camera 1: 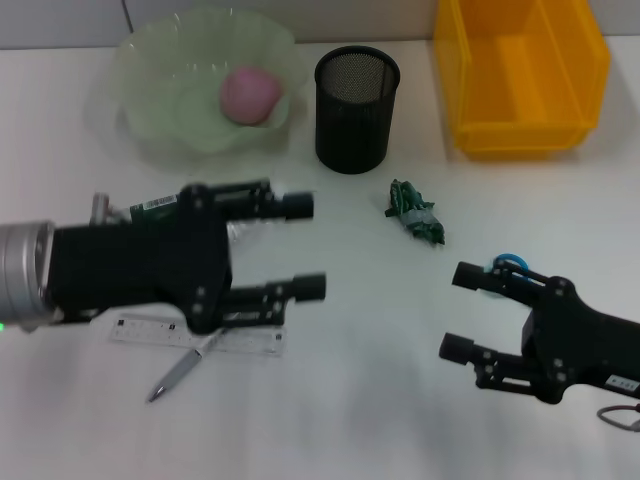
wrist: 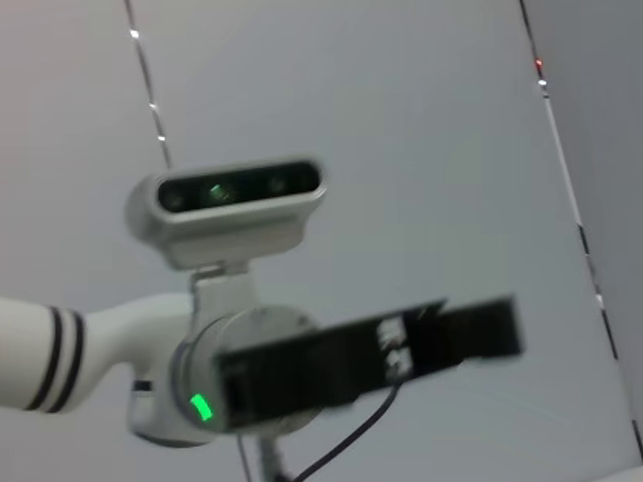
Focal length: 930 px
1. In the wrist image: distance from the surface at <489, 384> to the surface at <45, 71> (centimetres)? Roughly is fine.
52 cm
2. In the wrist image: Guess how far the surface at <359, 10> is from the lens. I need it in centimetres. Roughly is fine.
94 cm
